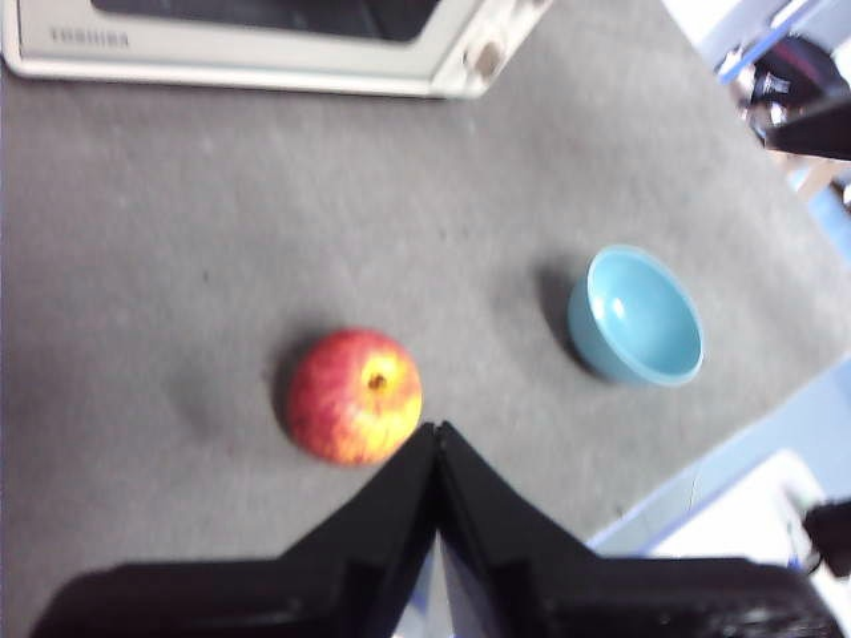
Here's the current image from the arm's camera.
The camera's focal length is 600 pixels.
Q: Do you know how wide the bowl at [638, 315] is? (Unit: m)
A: 0.109 m.
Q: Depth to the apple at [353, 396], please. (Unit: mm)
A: 341 mm.
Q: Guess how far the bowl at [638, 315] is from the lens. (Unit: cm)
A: 53.2 cm.
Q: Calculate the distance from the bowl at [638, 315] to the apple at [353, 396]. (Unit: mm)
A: 299 mm.
